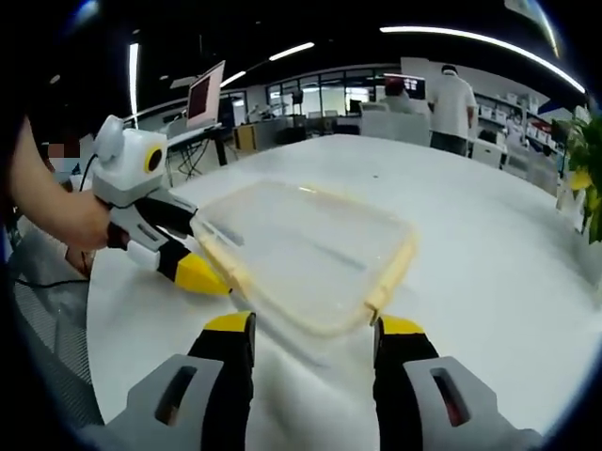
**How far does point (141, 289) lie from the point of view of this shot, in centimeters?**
~17.9 centimeters.

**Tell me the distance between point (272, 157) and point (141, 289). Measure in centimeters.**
~55.9 centimeters.

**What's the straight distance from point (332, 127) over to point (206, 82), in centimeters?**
~420.3 centimeters.

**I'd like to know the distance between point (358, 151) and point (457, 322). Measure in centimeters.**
~59.9 centimeters.

